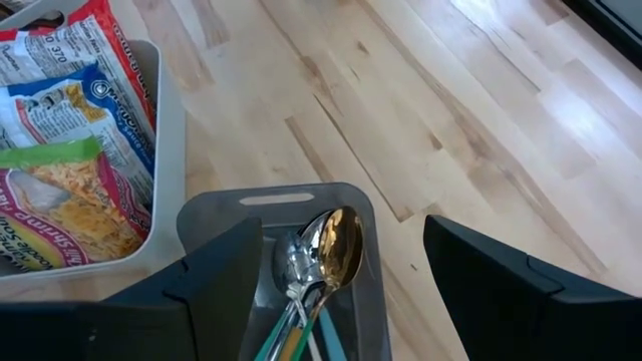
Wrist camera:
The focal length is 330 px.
how far left-right is the grey bin located at (366, 217) relative to the hand
Round it. Tell me briefly.
Close to 1 inch right.
How far forward must the end effector still travel before its fingertips draw level with the grey bin located at (366, 217)? Round it. Tell me briefly.
About 5 inches along the axis.
